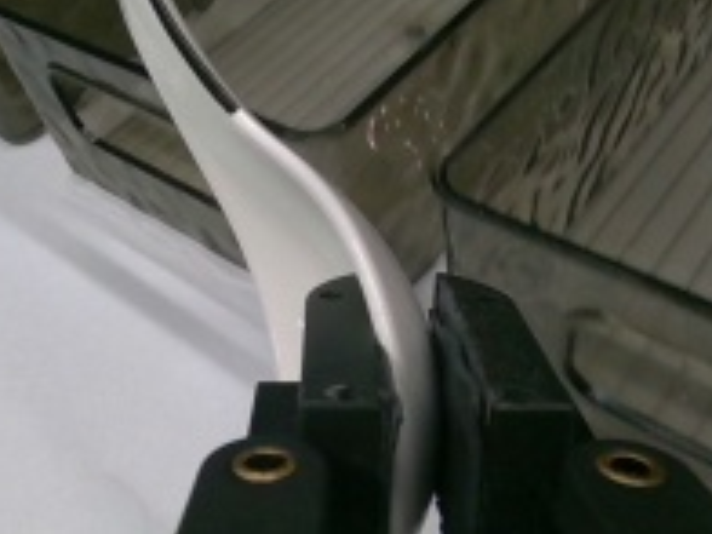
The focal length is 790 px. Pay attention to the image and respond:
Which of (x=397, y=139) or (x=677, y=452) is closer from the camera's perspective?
(x=677, y=452)

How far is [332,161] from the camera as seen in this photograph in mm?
179

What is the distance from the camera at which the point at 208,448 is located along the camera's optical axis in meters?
0.213

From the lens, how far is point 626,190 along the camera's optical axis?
0.827 ft

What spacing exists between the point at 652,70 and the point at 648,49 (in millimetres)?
14

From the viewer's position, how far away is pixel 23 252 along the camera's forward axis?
0.273m

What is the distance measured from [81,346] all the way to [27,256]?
0.051 m

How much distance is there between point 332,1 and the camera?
1.134 feet

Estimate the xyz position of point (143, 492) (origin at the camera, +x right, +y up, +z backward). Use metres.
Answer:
(-0.057, -0.061, -0.208)

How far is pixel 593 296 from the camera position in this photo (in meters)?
0.152

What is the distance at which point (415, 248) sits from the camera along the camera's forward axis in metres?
0.231

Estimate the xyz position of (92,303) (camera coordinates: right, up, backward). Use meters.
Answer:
(-0.086, -0.012, -0.253)

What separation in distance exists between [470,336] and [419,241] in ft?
0.470

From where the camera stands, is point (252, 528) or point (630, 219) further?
point (630, 219)

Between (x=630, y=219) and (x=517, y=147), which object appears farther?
(x=630, y=219)

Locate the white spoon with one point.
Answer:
[281, 208]

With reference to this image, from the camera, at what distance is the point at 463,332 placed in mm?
90
